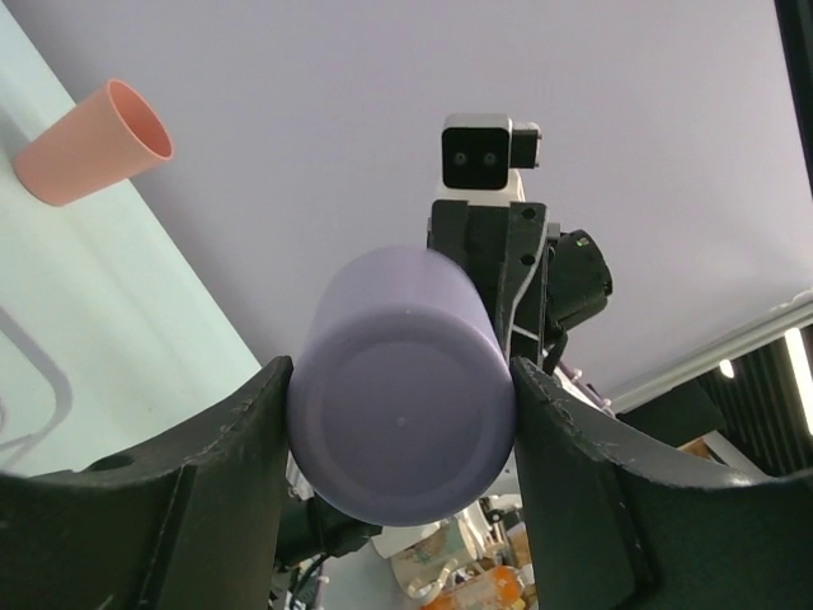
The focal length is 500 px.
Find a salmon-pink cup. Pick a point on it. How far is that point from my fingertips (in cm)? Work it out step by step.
Where the fingertips would meet: pixel (404, 368), depth ~ 14.9 cm
Salmon-pink cup: pixel (111, 139), depth ~ 46.6 cm
Ahead = object depth - fingertip depth = 46.6 - 14.9 = 31.7 cm
Right of the fingertips ~ -28.2 cm
Down from the fingertips ~ -17.9 cm
Straight-line distance = sqrt(ahead**2 + right**2 + down**2) = sqrt(31.7**2 + (-28.2)**2 + (-17.9)**2) = 46.0 cm
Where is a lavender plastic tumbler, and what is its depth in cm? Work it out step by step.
Pixel: (402, 416)
Edge pixels: (290, 386), (512, 386)
Apparent size = 512 - 290 = 222 px
Actual size ~ 5.7 cm
Depth = focal length * actual size / apparent size = 500 * 5.7 / 222 = 12.8 cm
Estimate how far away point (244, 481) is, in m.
0.097
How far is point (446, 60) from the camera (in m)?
0.713
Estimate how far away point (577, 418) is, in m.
0.095
